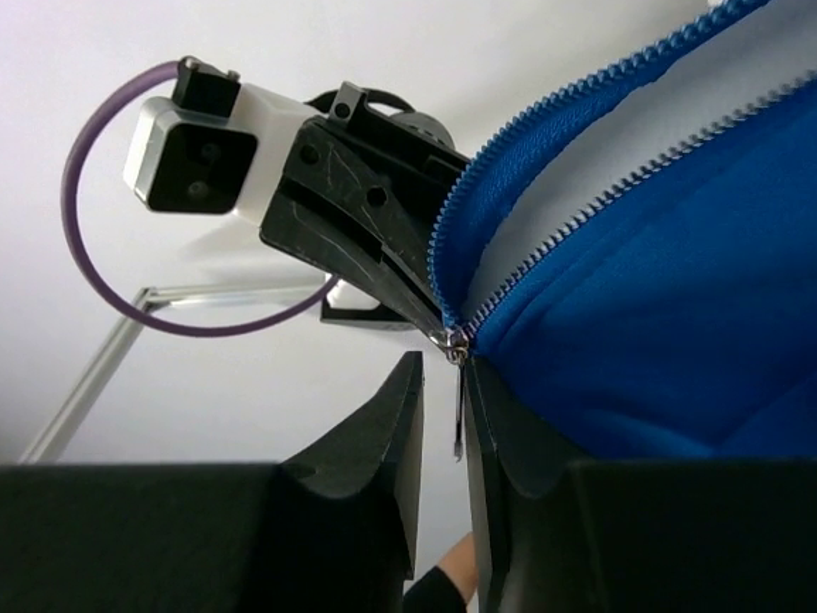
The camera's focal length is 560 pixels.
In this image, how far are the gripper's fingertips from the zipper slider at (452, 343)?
0.016 m.
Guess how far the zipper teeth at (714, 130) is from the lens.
0.120 m.
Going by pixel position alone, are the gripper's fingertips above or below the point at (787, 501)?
Above.
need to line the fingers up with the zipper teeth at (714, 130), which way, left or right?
Right.
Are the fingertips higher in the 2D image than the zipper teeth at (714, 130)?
No.
